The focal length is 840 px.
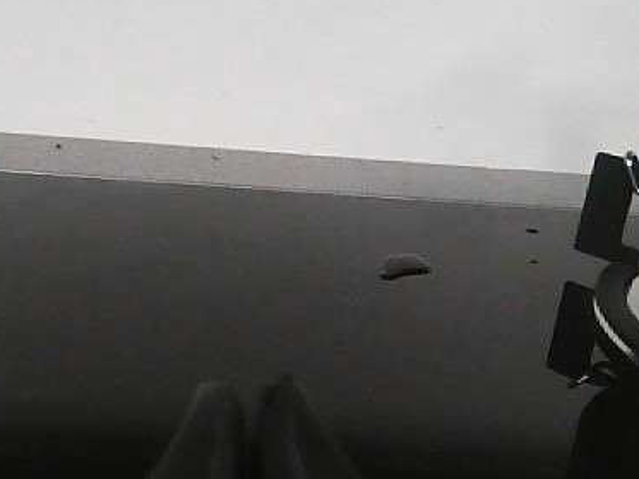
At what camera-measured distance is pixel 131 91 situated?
21.33 inches

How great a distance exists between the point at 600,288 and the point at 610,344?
0.038 m

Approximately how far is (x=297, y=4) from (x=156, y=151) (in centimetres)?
13.1

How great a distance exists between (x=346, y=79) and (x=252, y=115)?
0.067 meters

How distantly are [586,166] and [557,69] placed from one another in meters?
0.075

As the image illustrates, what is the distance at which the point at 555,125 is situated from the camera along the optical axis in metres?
0.594

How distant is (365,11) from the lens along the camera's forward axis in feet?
1.789

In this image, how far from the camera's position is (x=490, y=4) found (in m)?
0.556

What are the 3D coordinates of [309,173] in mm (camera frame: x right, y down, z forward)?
(-7, -42, 535)

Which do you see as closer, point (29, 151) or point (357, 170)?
point (29, 151)

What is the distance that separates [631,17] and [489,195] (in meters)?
0.160

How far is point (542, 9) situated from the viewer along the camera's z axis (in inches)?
22.15

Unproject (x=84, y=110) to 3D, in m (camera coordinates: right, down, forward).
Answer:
(-0.154, -0.085, 0.542)

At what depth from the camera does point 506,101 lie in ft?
1.912

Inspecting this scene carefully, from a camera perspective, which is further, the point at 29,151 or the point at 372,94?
the point at 372,94

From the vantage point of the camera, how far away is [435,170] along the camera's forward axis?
57.5cm

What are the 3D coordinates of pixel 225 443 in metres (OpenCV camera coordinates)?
(-0.010, 0.023, 0.094)

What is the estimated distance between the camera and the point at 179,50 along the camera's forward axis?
0.536 meters

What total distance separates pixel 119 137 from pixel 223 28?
0.101m

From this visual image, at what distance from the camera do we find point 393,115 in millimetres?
576
